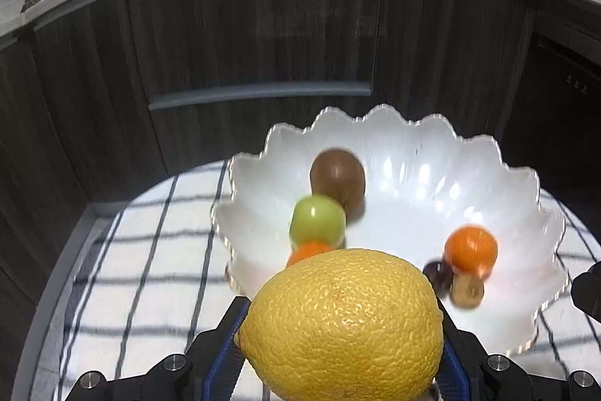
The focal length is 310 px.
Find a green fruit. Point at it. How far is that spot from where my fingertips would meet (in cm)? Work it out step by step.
Where the fingertips would meet: pixel (335, 303), depth: about 13.1 cm
Green fruit: pixel (318, 222), depth: about 23.4 cm
Forward = object depth - fingertip depth = 23.4 - 13.1 = 10.3 cm
Right of the fingertips: about -1.2 cm
Down from the fingertips: about -3.4 cm
Total distance = sqrt(forward^2 + right^2 + down^2) = sqrt(10.3^2 + (-1.2)^2 + (-3.4)^2) = 10.9 cm
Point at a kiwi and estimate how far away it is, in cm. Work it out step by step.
Location: (338, 179)
Edges: (313, 162), (365, 192)
Apparent size = sqrt((365 - 313)^2 + (192 - 162)^2) = 60 px
Actual size: about 5.3 cm
Depth = focal length * actual size / apparent size = 310 * 5.3 / 60 = 27.4 cm
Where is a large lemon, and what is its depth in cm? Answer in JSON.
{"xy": [342, 331], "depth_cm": 7.3}
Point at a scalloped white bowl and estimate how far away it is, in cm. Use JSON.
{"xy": [516, 191], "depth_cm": 26.6}
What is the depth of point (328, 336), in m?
0.07
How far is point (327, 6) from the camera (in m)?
0.57
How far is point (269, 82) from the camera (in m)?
0.69
